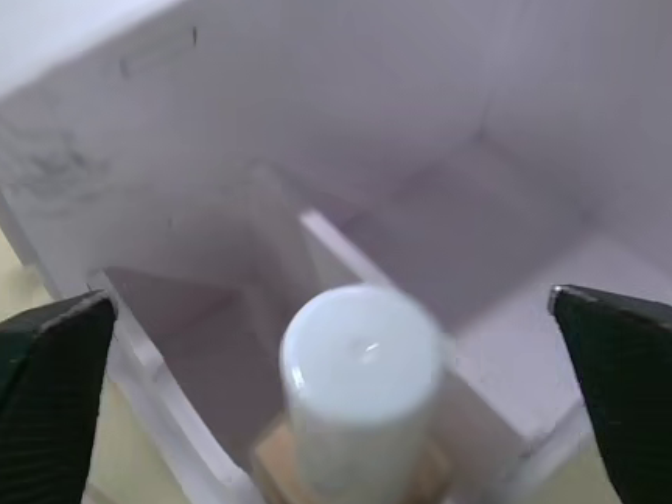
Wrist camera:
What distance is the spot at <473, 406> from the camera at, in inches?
In camera coordinates, the spot at <473, 406> has a depth of 5.3 in.
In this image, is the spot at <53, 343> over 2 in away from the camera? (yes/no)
Yes.
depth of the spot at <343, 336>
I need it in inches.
The depth of the spot at <343, 336> is 3.8 in.
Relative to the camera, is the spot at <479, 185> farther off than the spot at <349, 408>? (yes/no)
Yes.
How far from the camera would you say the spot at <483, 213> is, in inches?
The camera is separated from the spot at <483, 213> by 9.9 in.
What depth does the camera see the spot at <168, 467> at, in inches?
Along the camera's viewing axis, the spot at <168, 467> is 7.9 in out.
